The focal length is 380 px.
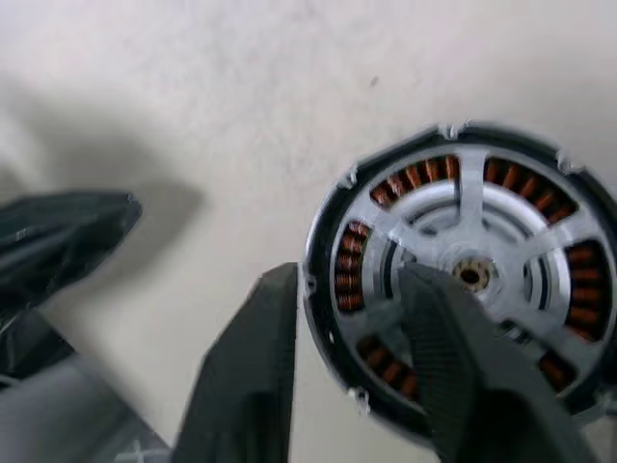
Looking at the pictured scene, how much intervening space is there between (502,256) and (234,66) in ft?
0.410

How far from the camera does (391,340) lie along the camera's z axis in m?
0.102

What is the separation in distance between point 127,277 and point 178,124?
6.5cm

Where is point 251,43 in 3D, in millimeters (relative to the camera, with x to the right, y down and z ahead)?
(-22, -78, 158)

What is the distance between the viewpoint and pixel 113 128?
0.163m

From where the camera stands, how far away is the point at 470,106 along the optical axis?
5.48 inches

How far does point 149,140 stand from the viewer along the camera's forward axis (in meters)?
0.159

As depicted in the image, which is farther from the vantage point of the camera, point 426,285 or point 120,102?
point 120,102

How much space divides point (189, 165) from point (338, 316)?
90 mm

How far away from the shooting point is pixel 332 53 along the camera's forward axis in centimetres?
15.1

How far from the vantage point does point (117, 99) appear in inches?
6.50

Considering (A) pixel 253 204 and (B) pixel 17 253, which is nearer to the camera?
(B) pixel 17 253

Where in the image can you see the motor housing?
(463, 276)

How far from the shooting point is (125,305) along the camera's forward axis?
5.83 inches

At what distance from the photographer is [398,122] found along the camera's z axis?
143 millimetres

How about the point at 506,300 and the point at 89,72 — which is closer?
the point at 506,300

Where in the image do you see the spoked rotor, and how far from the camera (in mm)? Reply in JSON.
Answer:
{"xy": [482, 241], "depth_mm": 98}

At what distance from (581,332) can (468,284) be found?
28 mm

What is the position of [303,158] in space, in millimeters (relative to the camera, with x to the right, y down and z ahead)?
(0, -28, 147)
